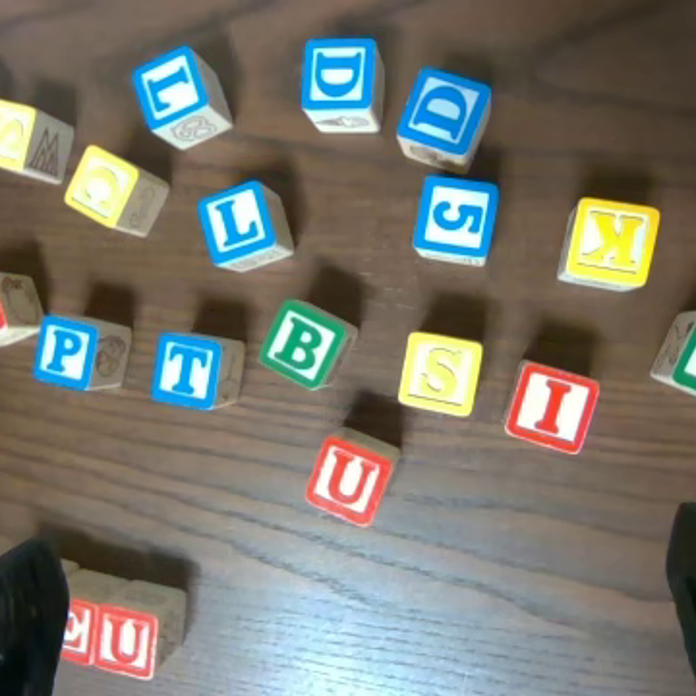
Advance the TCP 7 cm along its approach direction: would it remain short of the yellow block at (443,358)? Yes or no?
yes

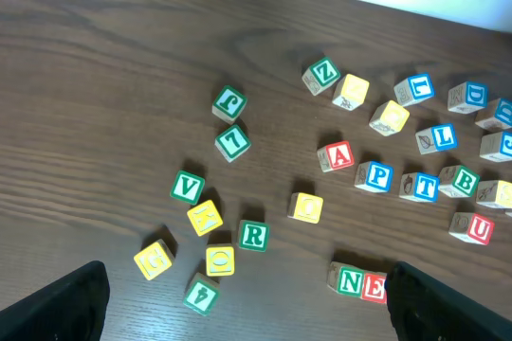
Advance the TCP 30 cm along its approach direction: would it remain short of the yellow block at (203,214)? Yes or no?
no

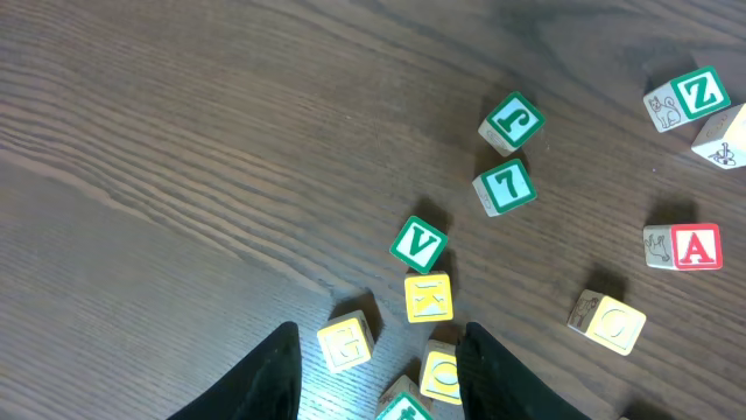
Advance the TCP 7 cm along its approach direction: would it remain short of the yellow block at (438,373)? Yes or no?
yes

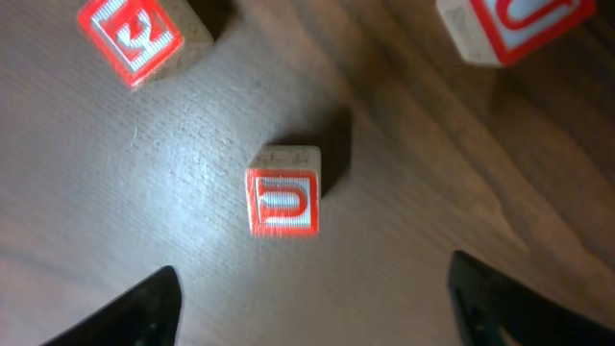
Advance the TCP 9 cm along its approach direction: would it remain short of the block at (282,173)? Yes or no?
no

